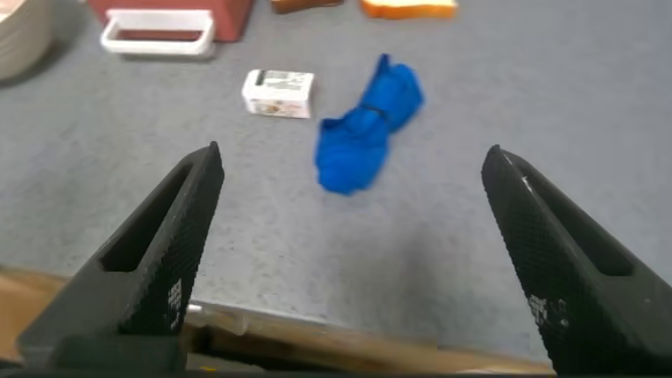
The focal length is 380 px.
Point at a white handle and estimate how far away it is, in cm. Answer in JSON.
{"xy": [149, 20], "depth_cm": 51.1}
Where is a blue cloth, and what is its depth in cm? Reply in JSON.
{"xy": [353, 136], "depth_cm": 38.0}
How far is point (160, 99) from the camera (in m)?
0.496
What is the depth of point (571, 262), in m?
0.078
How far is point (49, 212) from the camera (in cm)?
42.4
